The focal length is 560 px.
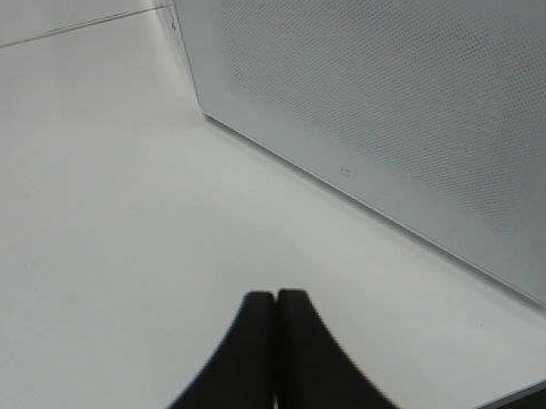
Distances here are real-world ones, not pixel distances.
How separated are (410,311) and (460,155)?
0.120 meters

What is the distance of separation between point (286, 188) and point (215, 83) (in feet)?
0.386

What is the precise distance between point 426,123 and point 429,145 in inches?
0.65

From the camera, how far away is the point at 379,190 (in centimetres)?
42.7

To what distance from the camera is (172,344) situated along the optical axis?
39.6 cm

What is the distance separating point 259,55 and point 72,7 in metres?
0.398

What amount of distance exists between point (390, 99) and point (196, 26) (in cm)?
19.6

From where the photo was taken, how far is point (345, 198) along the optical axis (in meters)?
0.469

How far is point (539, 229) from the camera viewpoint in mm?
331

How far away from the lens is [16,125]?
0.573 meters

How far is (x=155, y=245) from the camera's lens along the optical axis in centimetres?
45.5

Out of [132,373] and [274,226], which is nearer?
[132,373]

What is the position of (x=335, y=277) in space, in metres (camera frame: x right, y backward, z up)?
(0.047, -0.419, -0.054)

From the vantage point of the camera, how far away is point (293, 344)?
9.3cm

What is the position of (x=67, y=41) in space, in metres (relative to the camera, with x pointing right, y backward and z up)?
(-0.246, -0.666, 0.196)

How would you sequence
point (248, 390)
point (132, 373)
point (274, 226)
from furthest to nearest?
point (274, 226) > point (132, 373) > point (248, 390)

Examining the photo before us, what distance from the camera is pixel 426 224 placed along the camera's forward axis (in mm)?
414

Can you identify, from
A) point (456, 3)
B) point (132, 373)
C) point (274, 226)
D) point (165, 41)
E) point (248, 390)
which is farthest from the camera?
point (165, 41)

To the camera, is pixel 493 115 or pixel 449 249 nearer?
pixel 493 115

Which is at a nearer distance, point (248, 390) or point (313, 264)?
point (248, 390)

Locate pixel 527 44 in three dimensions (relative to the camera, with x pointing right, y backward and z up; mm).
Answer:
(121, -264, 76)

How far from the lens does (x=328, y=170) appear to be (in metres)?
0.462

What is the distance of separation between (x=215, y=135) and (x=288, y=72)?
0.141 metres
